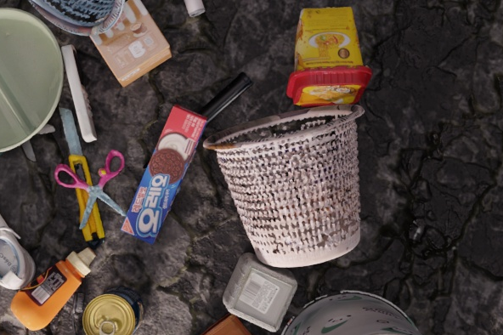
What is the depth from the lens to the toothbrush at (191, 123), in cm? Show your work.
Opposite edges: (245, 73), (168, 178)
Real size parallel to the image plane: about 20.1 cm
Size in the image = sqrt((245 - 168)^2 + (178 - 73)^2) = 130 px
Focal length: about 780 px
Depth = focal length * real size / size in the image = 780 * 20.1 / 130 = 120.6 cm
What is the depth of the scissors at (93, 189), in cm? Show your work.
Opposite edges: (54, 178), (124, 159)
Real size parallel to the image plane: about 11.2 cm
Size in the image = sqrt((124 - 54)^2 + (178 - 159)^2) = 73 px
Depth = focal length * real size / size in the image = 780 * 11.2 / 73 = 119.7 cm
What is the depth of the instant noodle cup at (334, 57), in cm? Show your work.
Opposite edges: (327, 7), (327, 105)
Real size parallel to the image plane: about 14.4 cm
Size in the image = 105 - 7 = 98 px
Depth = focal length * real size / size in the image = 780 * 14.4 / 98 = 114.6 cm
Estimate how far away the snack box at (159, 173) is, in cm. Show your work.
Opposite edges: (192, 111), (137, 238)
Real size parallel to the image plane: about 20.8 cm
Size in the image = sqrt((192 - 137)^2 + (238 - 111)^2) = 138 px
Depth = focal length * real size / size in the image = 780 * 20.8 / 138 = 117.6 cm
